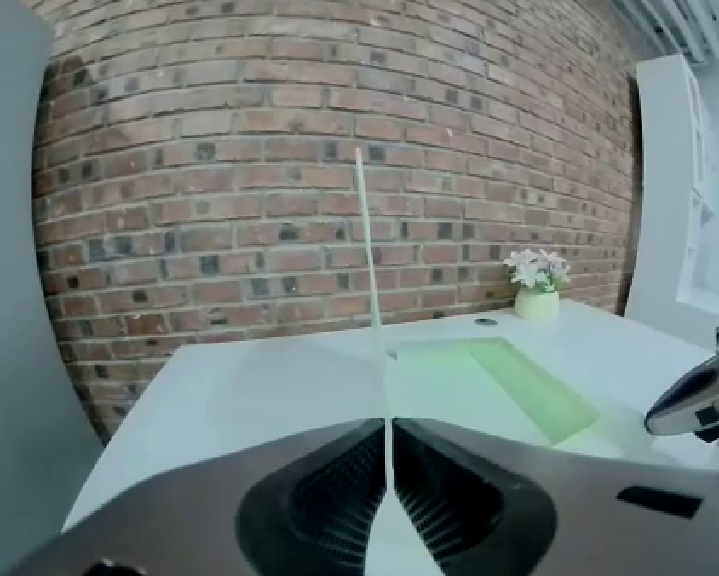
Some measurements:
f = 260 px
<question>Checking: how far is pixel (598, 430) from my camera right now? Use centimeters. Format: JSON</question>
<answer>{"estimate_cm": 22.6}</answer>
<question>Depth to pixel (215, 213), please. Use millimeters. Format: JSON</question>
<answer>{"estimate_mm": 498}</answer>
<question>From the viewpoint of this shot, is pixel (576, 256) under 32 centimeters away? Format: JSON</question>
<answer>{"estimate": false}</answer>
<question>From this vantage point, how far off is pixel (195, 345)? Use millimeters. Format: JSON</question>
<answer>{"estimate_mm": 536}</answer>
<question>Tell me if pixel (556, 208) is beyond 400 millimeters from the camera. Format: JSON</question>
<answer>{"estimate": true}</answer>
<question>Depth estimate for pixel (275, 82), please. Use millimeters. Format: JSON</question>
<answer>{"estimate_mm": 454}</answer>
